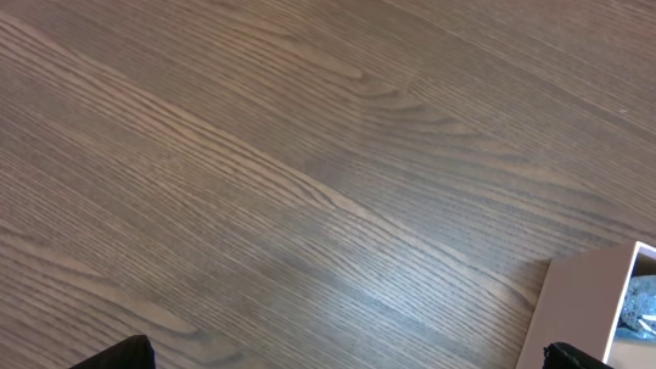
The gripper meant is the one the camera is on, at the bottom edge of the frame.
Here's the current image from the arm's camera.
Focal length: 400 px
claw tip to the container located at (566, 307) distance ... 27.7cm
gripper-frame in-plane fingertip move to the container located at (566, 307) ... 17.0cm right and 12.9cm down
